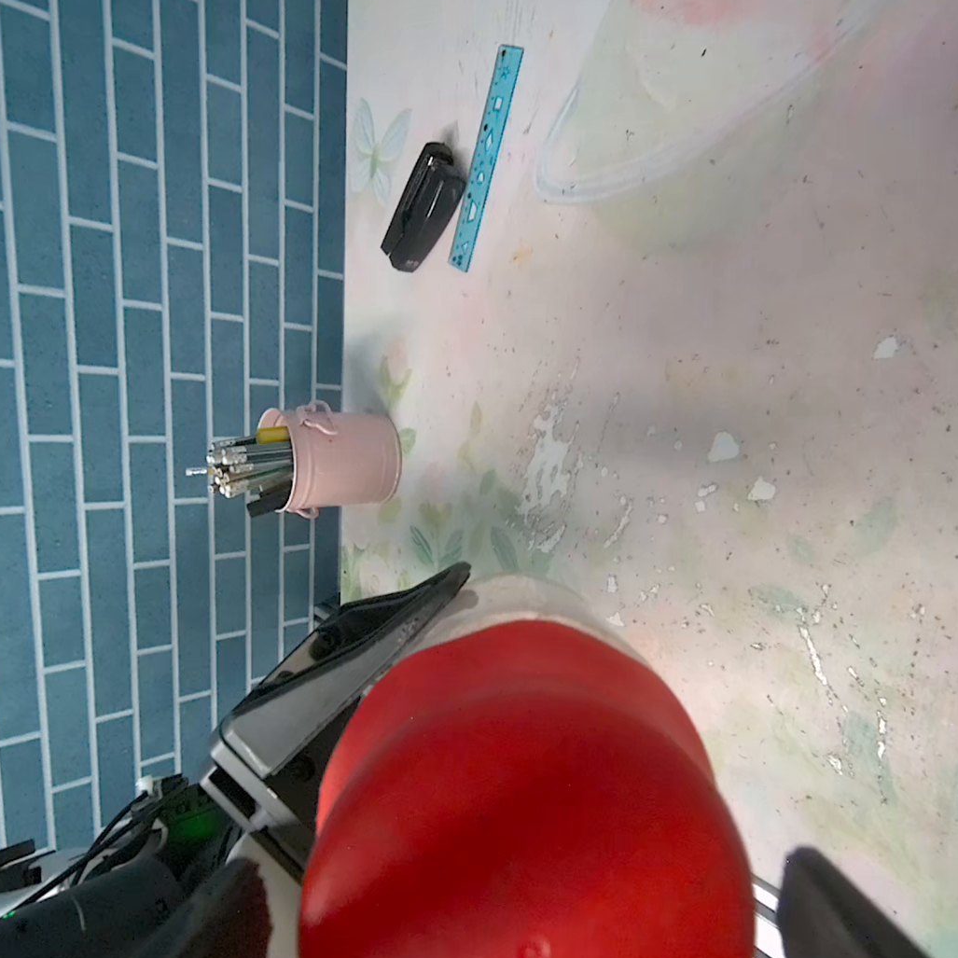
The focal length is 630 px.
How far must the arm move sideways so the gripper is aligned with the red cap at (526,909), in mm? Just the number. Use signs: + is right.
2
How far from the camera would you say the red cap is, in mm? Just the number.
84
